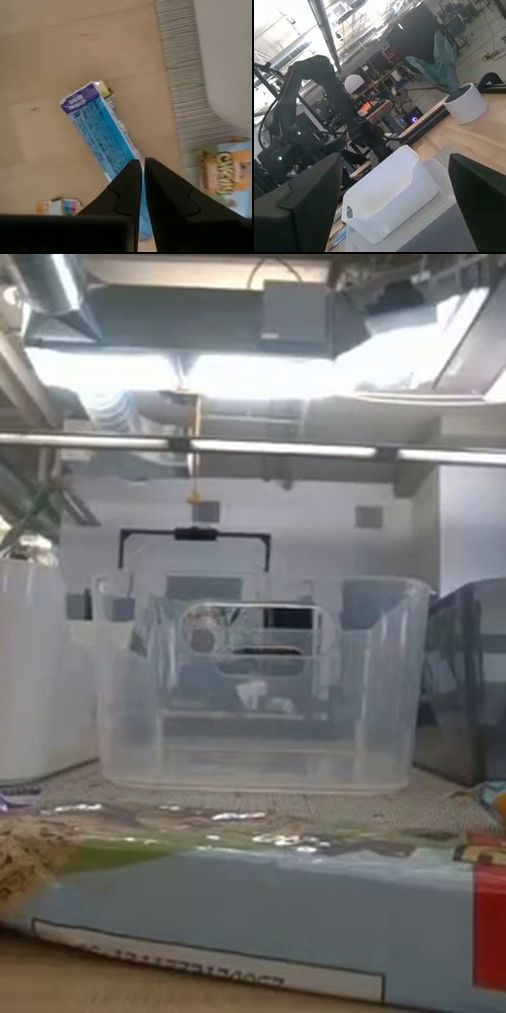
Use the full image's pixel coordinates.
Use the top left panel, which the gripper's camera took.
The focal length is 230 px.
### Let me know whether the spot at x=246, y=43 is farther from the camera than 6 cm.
Yes.

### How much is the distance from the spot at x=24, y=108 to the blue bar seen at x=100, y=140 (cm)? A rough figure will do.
Approximately 6 cm.

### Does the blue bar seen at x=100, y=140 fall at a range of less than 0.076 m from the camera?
No.

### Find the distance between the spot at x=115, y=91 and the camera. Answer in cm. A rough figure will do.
Approximately 17 cm.

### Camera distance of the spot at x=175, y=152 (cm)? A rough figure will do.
Approximately 19 cm.

